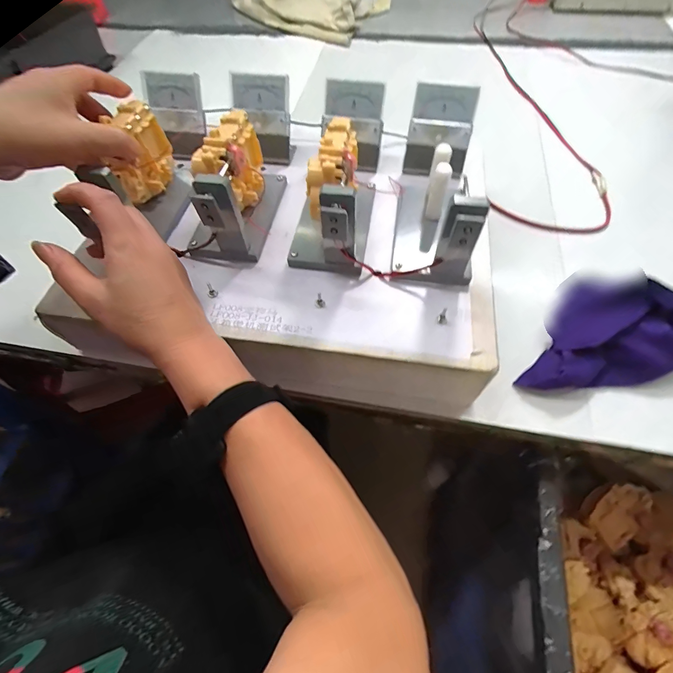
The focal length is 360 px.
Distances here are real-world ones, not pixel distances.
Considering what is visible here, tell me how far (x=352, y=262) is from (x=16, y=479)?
0.554m

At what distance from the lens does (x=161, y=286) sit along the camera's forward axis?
0.805ft

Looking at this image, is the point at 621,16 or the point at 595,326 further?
the point at 621,16

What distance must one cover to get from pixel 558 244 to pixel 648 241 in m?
0.107

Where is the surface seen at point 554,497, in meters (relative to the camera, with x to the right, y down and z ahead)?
(0.215, 0.159, 0.353)

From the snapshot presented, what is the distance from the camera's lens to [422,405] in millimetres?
329

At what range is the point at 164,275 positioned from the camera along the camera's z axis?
24.8 centimetres

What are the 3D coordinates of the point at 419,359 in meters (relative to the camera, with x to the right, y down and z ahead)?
(0.065, 0.018, 0.279)

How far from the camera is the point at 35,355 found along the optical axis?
0.381 metres

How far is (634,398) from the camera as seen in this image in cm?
32.9

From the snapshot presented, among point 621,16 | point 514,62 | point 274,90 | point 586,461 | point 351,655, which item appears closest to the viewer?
point 351,655

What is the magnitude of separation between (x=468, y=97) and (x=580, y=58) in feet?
1.659

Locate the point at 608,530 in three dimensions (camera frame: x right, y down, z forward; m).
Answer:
(0.369, 0.264, 0.485)

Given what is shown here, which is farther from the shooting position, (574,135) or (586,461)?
(574,135)

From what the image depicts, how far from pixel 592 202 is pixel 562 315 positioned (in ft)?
0.699

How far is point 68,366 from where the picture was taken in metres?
0.380

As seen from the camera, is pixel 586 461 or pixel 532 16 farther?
pixel 532 16

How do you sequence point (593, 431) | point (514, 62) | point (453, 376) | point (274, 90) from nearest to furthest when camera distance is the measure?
point (453, 376), point (593, 431), point (274, 90), point (514, 62)

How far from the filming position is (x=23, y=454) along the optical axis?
495 mm

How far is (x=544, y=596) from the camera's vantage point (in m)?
0.318

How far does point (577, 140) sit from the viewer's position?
0.525 meters

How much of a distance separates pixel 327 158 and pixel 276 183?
0.113 m

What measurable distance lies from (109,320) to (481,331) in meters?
0.278
